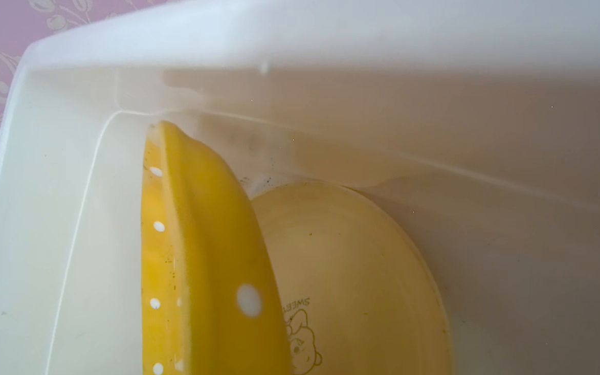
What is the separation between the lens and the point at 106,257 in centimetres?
21.8

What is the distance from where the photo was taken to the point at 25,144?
181mm

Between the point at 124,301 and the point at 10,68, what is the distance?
31.2 cm

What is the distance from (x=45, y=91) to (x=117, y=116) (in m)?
0.038

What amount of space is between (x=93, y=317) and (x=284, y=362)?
0.208 meters

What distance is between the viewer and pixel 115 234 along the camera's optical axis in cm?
22.0

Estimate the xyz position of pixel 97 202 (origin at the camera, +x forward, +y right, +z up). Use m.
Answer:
(0.212, -0.133, -0.009)

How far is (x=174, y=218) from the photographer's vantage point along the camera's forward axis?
7.1cm

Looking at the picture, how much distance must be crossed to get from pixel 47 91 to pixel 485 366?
0.266 metres

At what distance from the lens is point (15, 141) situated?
0.178 m

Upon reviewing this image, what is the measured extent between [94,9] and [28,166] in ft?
0.931

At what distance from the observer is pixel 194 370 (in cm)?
5.6

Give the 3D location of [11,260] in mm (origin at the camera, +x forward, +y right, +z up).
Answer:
(184, -173, -40)

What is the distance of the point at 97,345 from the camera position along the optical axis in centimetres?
21.7

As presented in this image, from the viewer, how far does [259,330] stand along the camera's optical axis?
0.068m

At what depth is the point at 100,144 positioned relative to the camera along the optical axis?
204 millimetres

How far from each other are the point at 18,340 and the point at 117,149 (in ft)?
0.421

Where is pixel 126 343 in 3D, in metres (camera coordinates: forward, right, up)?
(0.228, -0.126, -0.106)
